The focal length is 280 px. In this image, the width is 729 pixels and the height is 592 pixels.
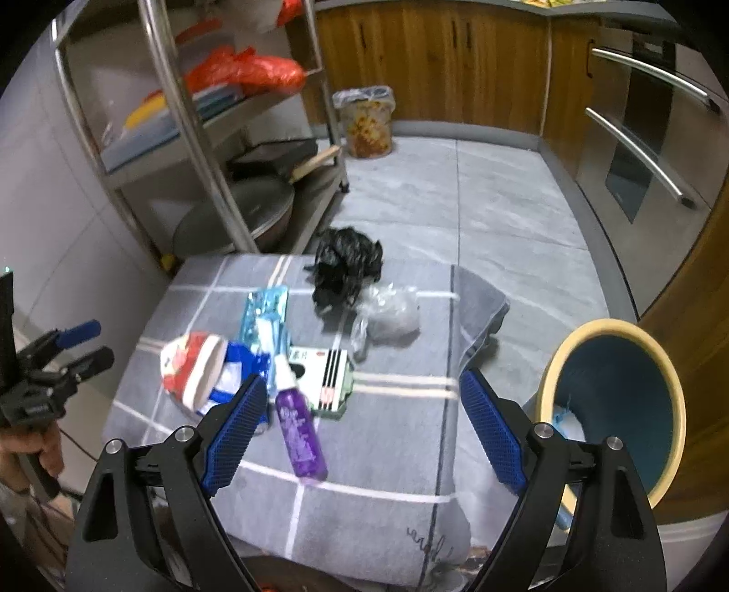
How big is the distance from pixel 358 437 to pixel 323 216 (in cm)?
76.9

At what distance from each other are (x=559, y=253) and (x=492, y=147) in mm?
763

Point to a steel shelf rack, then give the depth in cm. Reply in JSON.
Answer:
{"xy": [196, 150], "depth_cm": 31.0}

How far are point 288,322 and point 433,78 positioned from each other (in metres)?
1.27

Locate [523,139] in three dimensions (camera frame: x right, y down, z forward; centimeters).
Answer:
(79.1, -80.9, 106.6)

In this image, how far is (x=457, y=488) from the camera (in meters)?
0.39

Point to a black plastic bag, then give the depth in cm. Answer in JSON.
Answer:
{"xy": [346, 269], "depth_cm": 32.3}

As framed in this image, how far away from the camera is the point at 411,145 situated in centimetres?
119.2

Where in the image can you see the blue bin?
[611, 410]

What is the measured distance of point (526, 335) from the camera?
0.55m

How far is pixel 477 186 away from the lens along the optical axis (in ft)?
3.02

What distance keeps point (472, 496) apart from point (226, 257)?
61.9 centimetres

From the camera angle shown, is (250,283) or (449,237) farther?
(449,237)

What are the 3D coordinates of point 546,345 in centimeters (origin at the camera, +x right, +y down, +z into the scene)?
(40.4, 10.0, 52.7)

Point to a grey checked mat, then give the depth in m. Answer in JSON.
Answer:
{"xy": [387, 455], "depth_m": 0.250}

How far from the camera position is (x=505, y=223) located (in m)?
0.78

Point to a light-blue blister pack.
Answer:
(267, 318)

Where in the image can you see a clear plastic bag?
[391,313]

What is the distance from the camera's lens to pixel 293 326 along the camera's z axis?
0.36 m

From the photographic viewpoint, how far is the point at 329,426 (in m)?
0.28

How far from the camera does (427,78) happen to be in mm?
965

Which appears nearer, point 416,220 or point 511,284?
point 511,284

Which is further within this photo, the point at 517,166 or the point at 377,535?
the point at 517,166
